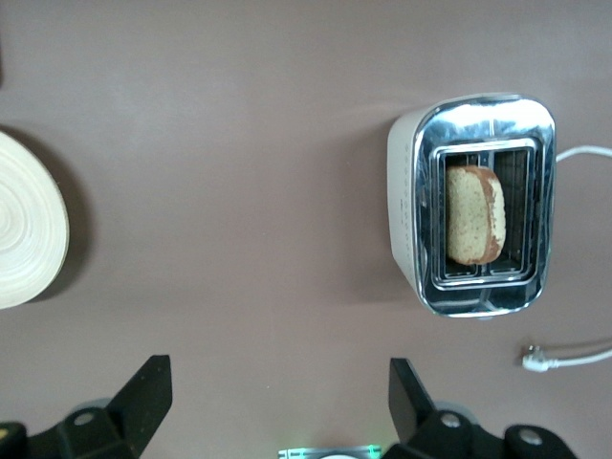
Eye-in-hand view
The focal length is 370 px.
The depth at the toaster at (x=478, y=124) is 37.9 centimetres.
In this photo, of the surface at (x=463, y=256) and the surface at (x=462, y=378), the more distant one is the surface at (x=462, y=378).
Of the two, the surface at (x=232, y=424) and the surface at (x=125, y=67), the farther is the surface at (x=232, y=424).
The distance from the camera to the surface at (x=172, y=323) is 64.4 centimetres.
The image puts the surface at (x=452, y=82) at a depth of 54.1 centimetres.
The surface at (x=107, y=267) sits 62.2 centimetres from the camera.
